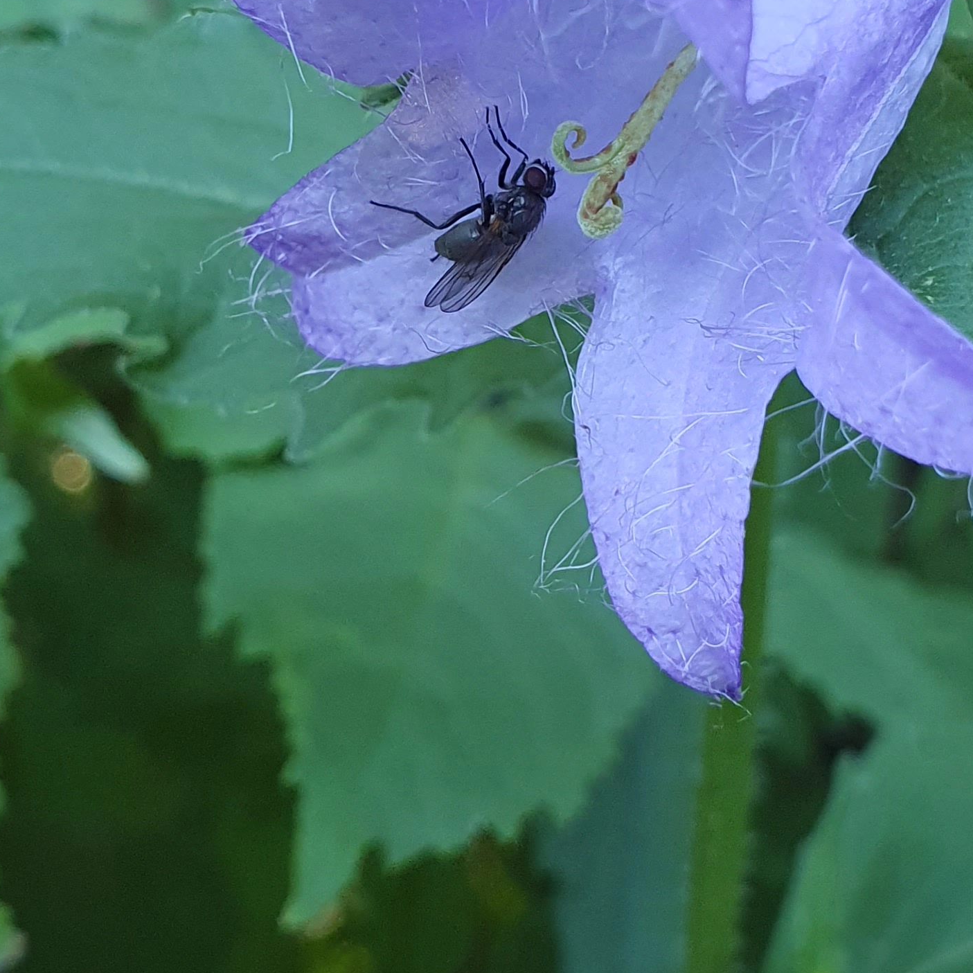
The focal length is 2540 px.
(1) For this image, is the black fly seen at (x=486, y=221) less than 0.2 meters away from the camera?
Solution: Yes.
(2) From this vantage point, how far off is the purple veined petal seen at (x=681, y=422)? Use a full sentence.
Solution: Along the camera's viewing axis, the purple veined petal seen at (x=681, y=422) is 0.096 meters out.
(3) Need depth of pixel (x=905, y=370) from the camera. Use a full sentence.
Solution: The distance from the camera to pixel (x=905, y=370) is 0.084 meters.
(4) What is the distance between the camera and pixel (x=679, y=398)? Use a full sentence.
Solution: In this image, the depth of pixel (x=679, y=398) is roughly 0.097 meters.
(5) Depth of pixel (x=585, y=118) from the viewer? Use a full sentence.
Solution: The range from the camera to pixel (x=585, y=118) is 0.111 meters.
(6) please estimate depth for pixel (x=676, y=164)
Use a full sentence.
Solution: The distance between the lens and pixel (x=676, y=164) is 0.110 meters.
